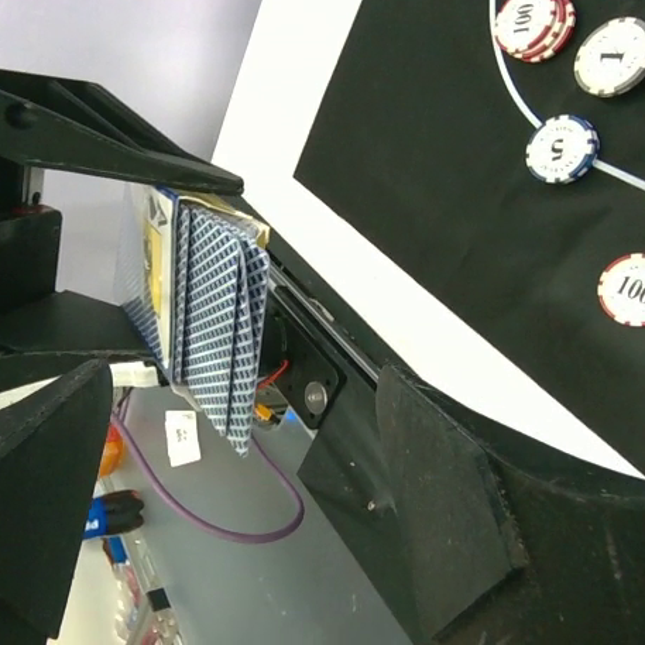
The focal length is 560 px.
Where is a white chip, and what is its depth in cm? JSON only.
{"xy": [640, 288], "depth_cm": 30.0}
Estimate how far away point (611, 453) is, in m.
0.314
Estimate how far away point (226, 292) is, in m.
0.151
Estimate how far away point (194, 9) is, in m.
0.631
